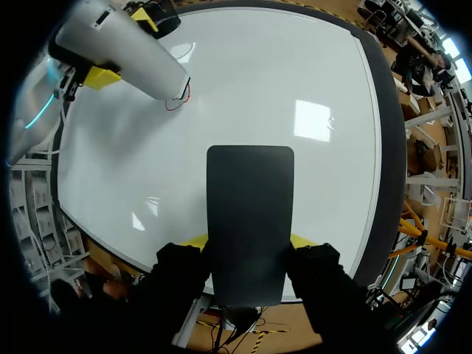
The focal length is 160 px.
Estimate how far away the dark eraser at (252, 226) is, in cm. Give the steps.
Physical span ~ 5.0 cm
Edges: (207, 225), (291, 227)
Span in the image = sqrt((291 - 207)**2 + (227 - 225)**2) = 84 px
Depth = focal length * physical span / span in the image = 160 * 5.0 / 84 = 9.5 cm
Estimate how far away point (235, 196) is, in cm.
8.7
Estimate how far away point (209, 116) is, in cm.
20.0
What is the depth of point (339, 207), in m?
0.19
